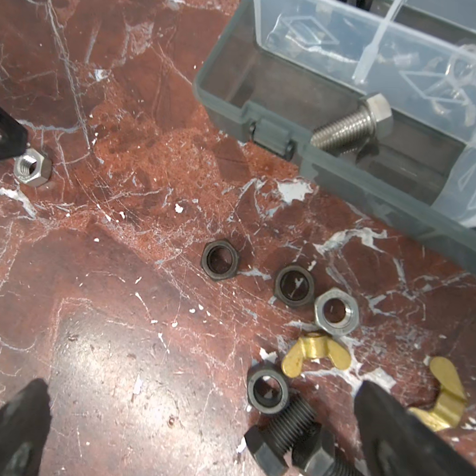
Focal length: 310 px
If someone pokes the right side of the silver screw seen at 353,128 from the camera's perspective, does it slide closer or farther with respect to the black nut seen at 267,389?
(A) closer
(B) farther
A
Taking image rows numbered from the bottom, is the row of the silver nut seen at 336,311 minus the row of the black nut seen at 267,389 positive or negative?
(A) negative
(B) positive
B
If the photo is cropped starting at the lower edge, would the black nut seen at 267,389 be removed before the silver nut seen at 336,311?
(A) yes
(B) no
A
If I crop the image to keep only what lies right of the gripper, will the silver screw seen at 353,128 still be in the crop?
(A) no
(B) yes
B
